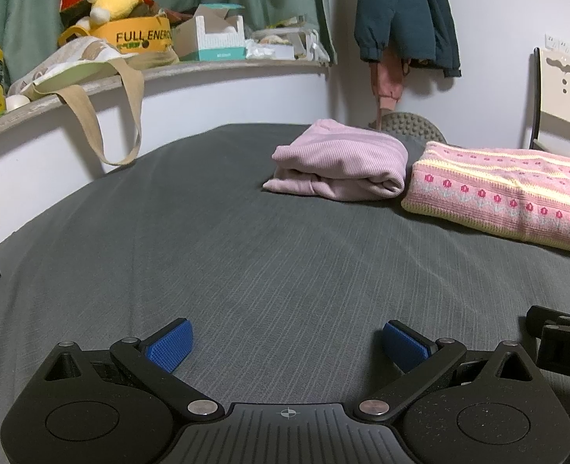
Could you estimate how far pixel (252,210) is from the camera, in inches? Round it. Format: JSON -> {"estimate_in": 10}
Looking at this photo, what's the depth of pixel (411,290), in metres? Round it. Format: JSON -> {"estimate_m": 0.17}
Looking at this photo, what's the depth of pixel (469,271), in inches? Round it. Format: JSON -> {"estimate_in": 7}
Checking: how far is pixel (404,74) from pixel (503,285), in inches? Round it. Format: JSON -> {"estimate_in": 51}
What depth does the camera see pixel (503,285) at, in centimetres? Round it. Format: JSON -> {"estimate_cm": 16}
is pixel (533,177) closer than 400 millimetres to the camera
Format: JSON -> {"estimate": true}
